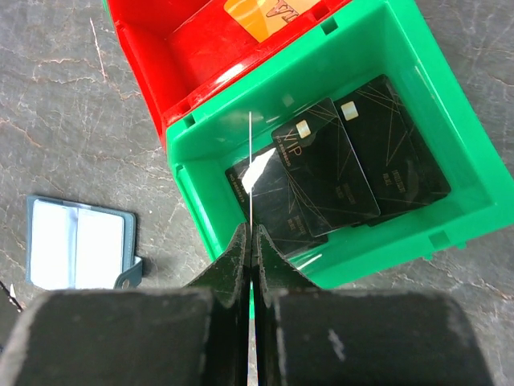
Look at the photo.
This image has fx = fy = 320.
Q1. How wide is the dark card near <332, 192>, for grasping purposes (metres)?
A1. 0.050 metres.

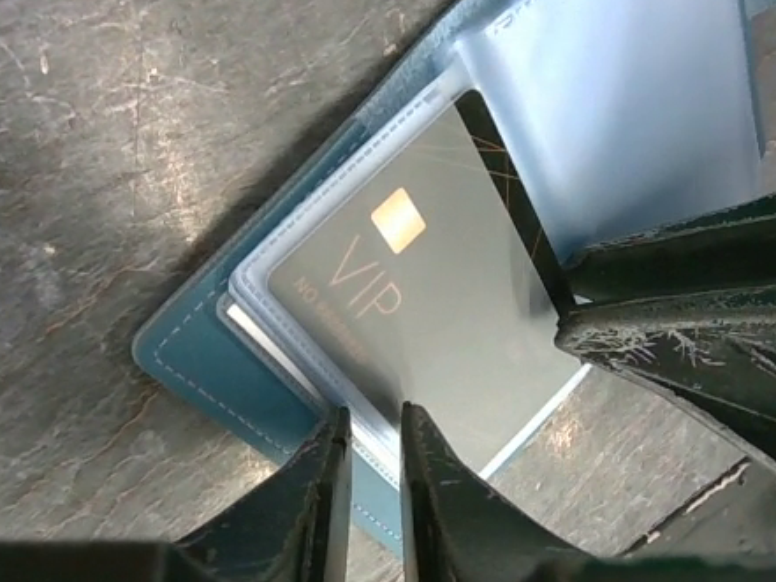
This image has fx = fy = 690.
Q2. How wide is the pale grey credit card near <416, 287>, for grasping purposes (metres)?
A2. 0.052 metres.

